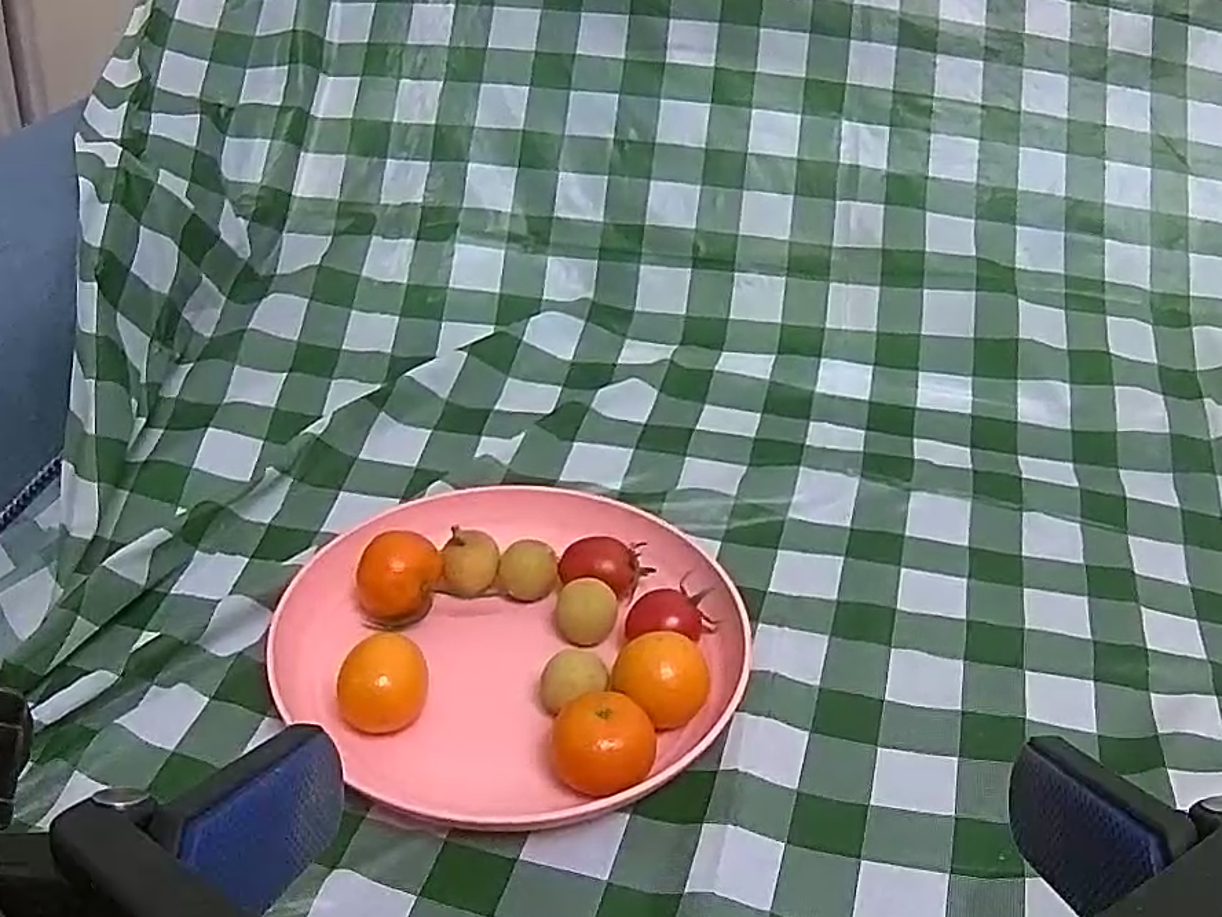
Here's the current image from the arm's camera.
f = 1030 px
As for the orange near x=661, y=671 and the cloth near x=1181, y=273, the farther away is the cloth.
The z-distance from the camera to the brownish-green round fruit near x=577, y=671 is 0.393m.
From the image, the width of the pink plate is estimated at 0.194m.
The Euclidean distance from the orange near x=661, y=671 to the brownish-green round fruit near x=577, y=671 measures 0.033m.
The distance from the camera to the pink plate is 0.378m.
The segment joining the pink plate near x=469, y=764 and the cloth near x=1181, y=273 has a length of 0.537m.
